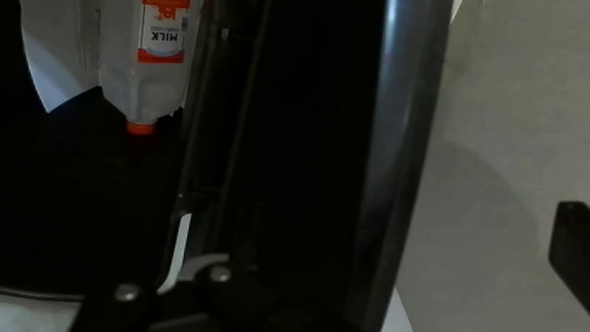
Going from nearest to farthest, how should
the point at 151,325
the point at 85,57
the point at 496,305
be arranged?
the point at 151,325
the point at 496,305
the point at 85,57

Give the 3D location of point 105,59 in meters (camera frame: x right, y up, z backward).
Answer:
(-0.245, 0.139, -0.699)

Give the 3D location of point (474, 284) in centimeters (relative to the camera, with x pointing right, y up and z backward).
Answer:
(20.8, -13.8, -59.9)

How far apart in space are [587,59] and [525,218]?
0.566ft

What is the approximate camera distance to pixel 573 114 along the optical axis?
52.2 centimetres

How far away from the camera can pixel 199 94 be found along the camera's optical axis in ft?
1.279

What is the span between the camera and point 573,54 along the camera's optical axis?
1.788ft

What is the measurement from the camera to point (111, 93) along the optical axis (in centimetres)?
70.9

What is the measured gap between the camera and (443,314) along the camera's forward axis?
64.2 centimetres

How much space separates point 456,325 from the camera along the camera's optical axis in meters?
0.611

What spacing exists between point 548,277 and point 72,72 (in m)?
0.670

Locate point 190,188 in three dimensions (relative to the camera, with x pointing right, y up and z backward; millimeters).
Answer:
(-82, -18, -417)

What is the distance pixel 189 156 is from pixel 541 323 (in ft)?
1.180

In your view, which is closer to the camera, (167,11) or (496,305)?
(496,305)

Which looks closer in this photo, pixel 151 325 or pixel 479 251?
pixel 151 325

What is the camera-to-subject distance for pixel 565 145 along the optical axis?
0.519 m

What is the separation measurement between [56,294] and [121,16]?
1.142ft

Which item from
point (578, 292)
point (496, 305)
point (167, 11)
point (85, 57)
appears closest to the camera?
point (578, 292)

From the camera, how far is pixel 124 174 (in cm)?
66.2

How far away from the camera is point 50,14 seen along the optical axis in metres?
0.711

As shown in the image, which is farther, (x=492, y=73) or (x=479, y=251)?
(x=492, y=73)

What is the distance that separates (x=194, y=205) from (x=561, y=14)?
1.497 feet
